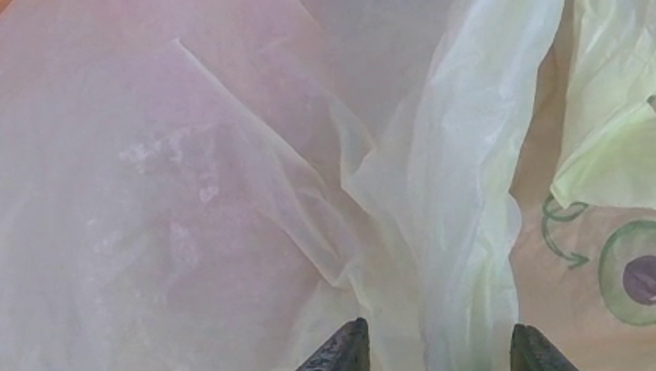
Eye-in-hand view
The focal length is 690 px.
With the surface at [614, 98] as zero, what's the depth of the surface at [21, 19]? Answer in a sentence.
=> It's 6.1 centimeters farther away.
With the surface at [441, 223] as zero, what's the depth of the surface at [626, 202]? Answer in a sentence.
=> It's 11.2 centimeters farther away.
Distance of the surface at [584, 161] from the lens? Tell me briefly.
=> Approximately 25.0 centimeters.
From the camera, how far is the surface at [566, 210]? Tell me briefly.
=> Approximately 27.2 centimeters.
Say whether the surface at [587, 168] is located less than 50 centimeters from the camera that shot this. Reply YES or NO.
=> YES
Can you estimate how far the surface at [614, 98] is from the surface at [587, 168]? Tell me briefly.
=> About 2.9 centimeters.
